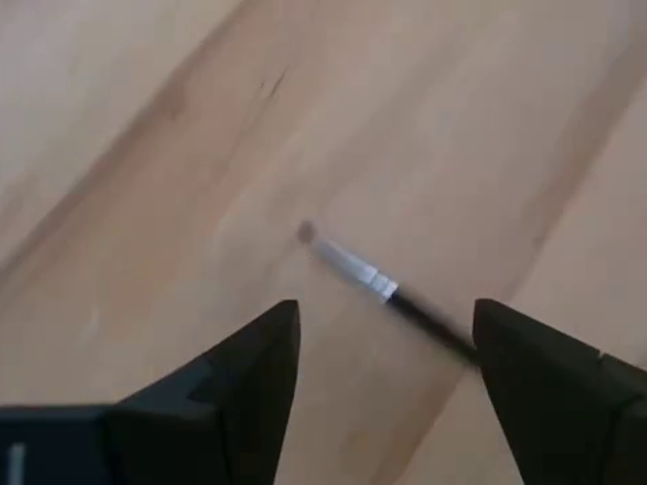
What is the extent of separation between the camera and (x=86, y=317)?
0.14 m

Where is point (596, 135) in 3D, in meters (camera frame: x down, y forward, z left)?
(-0.042, 0.164, -0.107)

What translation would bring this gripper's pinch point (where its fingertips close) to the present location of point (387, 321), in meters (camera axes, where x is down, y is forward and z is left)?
(0.007, 0.038, -0.005)

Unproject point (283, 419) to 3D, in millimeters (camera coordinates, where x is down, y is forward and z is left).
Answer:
(37, 91, 8)

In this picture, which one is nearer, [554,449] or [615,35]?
[554,449]

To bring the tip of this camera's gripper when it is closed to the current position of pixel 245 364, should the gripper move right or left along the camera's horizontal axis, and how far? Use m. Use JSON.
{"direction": "left", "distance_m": 0.030}

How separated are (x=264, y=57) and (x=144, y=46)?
44 millimetres

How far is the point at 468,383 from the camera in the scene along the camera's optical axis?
5.64 inches

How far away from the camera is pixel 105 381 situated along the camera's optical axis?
0.463 ft

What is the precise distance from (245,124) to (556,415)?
133 mm

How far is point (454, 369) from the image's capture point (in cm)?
14.4

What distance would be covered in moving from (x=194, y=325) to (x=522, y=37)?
0.17 metres

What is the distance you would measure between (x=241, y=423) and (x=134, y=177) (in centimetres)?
11.5

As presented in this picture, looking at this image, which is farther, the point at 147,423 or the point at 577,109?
the point at 577,109

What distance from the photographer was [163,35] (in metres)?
0.17

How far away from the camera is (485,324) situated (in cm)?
9.7

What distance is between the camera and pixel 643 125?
0.17m

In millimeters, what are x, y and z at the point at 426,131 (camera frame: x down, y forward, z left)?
(-42, 162, -39)

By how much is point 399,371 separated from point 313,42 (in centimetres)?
12.6

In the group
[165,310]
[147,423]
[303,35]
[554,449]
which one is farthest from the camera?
[303,35]

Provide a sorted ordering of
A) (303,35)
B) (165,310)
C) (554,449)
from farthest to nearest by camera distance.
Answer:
(303,35) > (165,310) > (554,449)

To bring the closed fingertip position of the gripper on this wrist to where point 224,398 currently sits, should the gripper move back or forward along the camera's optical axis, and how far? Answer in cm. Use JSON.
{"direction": "back", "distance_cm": 4.7}

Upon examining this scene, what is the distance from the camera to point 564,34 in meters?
0.17

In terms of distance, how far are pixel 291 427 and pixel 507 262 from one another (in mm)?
93

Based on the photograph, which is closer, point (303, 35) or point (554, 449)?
point (554, 449)

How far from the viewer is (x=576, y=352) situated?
0.239ft

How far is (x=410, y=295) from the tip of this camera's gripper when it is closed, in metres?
0.04
